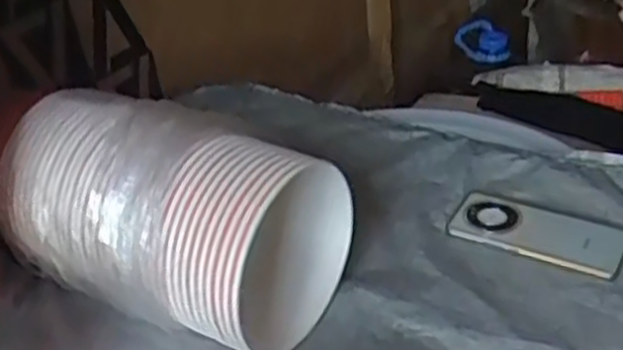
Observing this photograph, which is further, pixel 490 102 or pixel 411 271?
pixel 490 102

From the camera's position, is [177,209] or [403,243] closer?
[177,209]

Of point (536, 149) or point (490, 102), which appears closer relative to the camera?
point (536, 149)

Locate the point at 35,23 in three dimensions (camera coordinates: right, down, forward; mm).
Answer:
(-288, -158, 793)

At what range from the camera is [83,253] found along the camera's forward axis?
60.7 centimetres

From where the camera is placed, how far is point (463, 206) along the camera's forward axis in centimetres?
76.9

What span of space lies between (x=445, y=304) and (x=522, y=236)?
0.402ft

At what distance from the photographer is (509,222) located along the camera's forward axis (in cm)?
74.4

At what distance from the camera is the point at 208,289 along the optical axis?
1.850 ft

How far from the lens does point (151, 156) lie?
580 millimetres

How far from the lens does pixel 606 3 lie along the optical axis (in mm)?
1500

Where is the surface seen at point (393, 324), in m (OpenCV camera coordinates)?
(0.069, 0.127, 0.644)

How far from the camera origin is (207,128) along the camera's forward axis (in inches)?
24.69

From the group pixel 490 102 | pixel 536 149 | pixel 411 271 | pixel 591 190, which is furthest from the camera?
pixel 490 102

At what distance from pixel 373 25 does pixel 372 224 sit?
0.595 m

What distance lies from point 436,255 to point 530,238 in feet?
0.309

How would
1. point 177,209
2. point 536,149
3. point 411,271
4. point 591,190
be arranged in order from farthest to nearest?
point 536,149, point 591,190, point 411,271, point 177,209

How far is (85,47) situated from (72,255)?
0.323 m

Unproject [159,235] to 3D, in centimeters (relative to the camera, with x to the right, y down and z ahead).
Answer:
(-11.2, 4.5, 56.0)

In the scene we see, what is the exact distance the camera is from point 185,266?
56.3 cm

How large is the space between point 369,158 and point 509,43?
0.744m

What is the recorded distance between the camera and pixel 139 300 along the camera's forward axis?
59.4 centimetres
